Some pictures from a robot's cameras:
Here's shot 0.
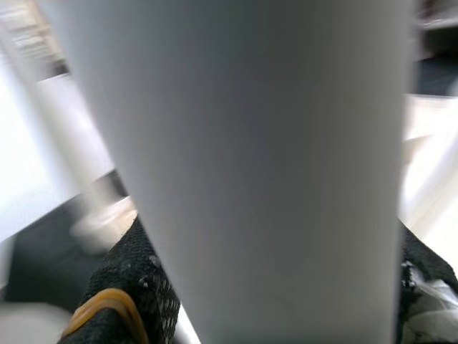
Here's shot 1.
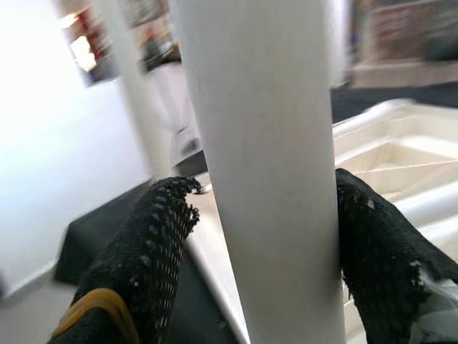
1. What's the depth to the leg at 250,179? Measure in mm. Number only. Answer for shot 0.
51
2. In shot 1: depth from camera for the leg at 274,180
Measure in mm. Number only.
65
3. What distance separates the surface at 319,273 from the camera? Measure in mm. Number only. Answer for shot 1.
75
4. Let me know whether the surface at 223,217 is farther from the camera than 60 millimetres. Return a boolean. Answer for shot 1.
True
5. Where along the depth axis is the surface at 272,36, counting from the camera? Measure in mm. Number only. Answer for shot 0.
42
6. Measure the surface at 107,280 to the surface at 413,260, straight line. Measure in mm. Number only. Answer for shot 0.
68
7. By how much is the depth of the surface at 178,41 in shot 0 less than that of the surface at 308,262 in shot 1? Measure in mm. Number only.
28
